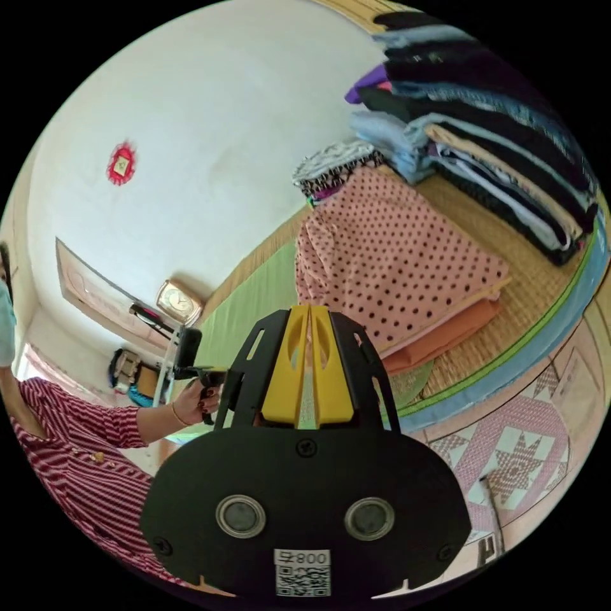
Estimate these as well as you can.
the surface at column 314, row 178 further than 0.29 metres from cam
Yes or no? Yes
